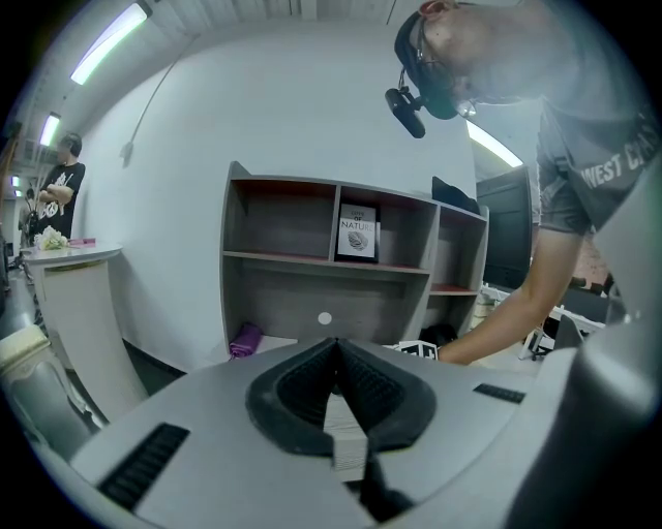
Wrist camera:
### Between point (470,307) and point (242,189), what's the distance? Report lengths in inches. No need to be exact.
About 37 inches

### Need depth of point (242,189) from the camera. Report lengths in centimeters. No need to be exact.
About 43 centimeters

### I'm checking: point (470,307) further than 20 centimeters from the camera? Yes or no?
Yes

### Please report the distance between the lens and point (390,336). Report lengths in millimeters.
About 587 millimeters

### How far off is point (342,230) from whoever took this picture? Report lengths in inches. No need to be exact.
About 19 inches

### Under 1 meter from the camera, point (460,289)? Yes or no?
Yes

